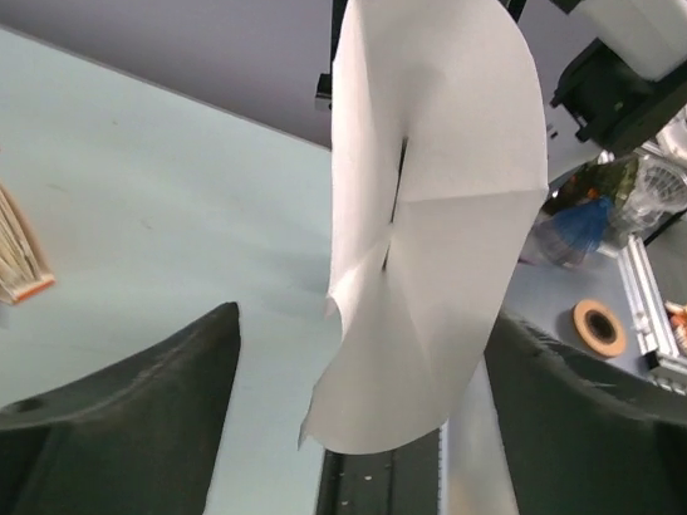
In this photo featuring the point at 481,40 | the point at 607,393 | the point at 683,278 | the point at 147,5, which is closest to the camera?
the point at 607,393

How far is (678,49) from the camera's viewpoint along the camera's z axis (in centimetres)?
37.1

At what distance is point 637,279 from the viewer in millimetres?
924

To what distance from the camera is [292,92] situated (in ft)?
2.706

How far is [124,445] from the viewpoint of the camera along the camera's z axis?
7.9cm

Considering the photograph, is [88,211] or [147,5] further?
[147,5]

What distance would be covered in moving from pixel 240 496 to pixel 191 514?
42.7 centimetres

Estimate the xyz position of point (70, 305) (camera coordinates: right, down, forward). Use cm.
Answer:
(-29.4, 5.2, 54.1)

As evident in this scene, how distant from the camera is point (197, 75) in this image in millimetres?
824

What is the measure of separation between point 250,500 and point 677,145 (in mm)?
1268

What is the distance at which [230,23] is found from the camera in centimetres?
74.8

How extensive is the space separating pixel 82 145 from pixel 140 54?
23.2 centimetres

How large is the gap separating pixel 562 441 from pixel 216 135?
74.7 centimetres

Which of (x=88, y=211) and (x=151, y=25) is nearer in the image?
(x=88, y=211)

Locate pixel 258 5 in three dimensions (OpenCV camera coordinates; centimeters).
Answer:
(-12.5, -37.1, 72.1)

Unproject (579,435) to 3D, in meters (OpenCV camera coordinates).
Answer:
(0.040, 0.030, 0.080)

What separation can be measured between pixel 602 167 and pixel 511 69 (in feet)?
2.900

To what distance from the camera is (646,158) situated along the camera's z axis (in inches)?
35.10

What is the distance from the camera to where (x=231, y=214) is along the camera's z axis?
68.4 cm

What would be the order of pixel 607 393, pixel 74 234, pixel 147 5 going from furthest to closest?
pixel 147 5
pixel 74 234
pixel 607 393

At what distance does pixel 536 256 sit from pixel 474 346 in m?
0.786

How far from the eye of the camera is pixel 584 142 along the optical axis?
453 millimetres

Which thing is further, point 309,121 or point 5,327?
point 309,121
